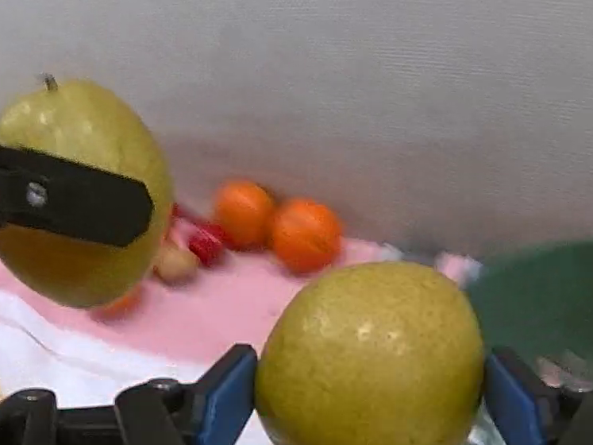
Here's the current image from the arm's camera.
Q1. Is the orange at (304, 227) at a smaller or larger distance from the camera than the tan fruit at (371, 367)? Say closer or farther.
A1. Farther

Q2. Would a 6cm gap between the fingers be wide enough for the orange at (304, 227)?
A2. Yes

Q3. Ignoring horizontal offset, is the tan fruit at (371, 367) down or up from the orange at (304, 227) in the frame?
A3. Down

